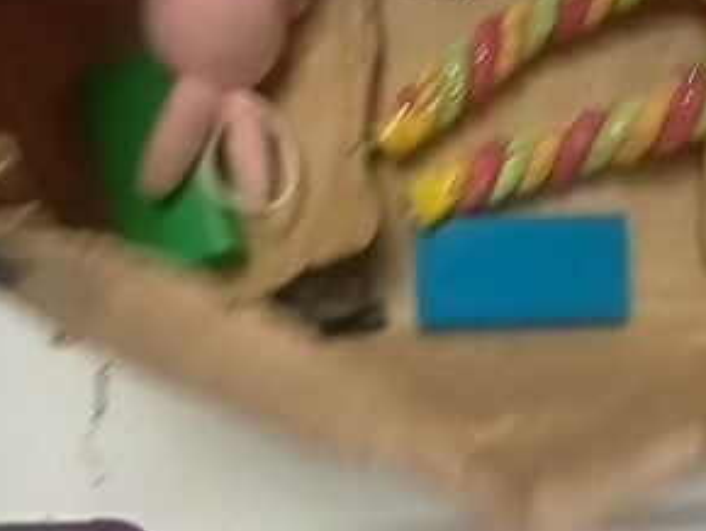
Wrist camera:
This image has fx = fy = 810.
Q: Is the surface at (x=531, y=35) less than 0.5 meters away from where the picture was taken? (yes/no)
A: yes
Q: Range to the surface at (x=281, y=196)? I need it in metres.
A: 0.238
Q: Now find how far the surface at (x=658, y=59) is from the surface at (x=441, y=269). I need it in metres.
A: 0.090
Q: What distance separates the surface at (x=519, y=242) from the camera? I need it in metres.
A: 0.233
